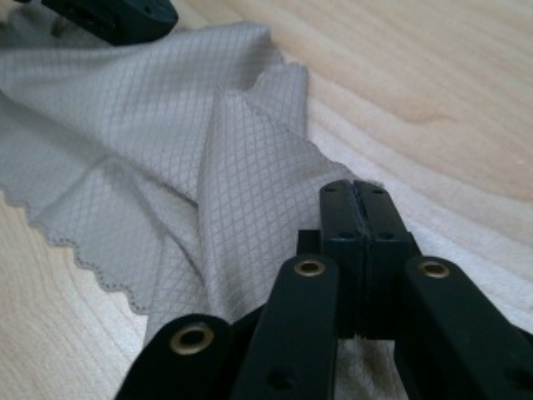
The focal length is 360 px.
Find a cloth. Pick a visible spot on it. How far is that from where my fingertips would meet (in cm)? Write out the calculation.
Where the fingertips would meet: at (349, 227), depth ≈ 11.2 cm
Cloth: at (154, 157), depth ≈ 11.5 cm
Ahead = object depth − fingertip depth = 11.5 − 11.2 = 0.3 cm
Right of the fingertips ≈ -6.2 cm
Down from the fingertips ≈ -2.2 cm
Straight-line distance = √(ahead² + right² + down²) = √(0.3² + (-6.2)² + (-2.2)²) = 6.6 cm
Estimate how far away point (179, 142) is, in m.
0.120
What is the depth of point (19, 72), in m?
0.144
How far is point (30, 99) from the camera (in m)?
0.137
